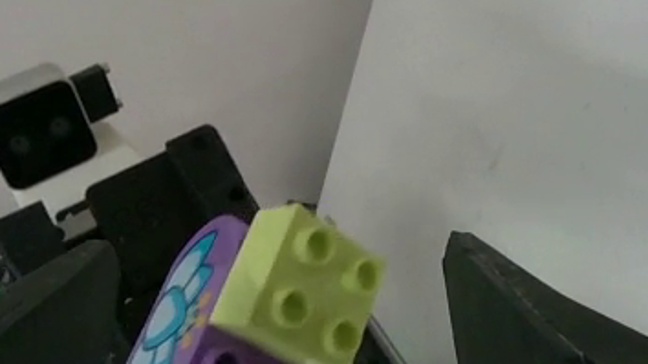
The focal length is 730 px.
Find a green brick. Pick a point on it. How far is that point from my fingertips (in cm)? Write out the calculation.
Where the fingertips would meet: at (280, 250), depth: about 14.9 cm
Green brick: at (302, 289), depth: about 17.3 cm
Ahead = object depth - fingertip depth = 17.3 - 14.9 = 2.4 cm
Right of the fingertips: about 0.5 cm
Down from the fingertips: about 1.3 cm
Distance = sqrt(ahead^2 + right^2 + down^2) = sqrt(2.4^2 + 0.5^2 + 1.3^2) = 2.8 cm
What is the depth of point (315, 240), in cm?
17.7
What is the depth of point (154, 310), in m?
0.207
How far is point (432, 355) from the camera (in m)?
0.487
